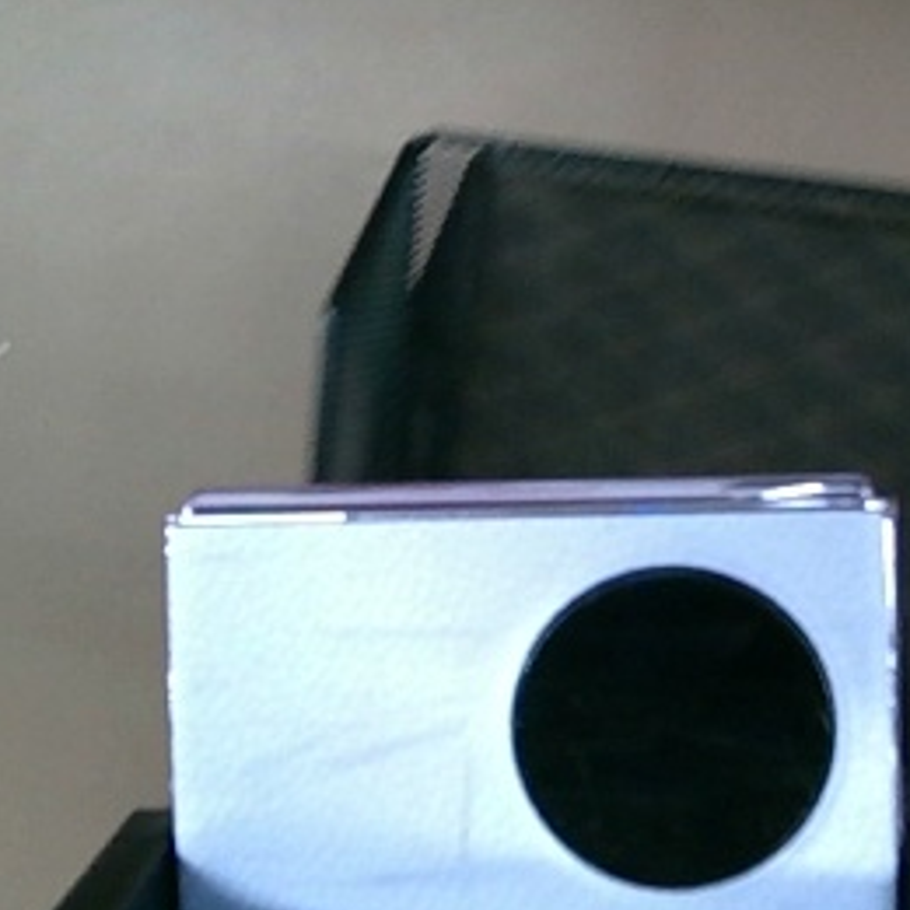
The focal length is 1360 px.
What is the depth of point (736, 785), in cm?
13.7
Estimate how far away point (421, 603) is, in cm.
13.7
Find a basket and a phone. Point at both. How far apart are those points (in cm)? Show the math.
Basket: pixel (813, 355), depth ≈ 44.7 cm
Phone: pixel (533, 792), depth ≈ 13.7 cm
Offset in the image plane ≈ 8.3 cm
Depth offset = 44.7 − 13.7 = 31.0 cm
Straight-line distance = √(offset in the image plane² + depth offset²) = √(8.3² + 31.0²) = 32.1 cm
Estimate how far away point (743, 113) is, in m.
0.443
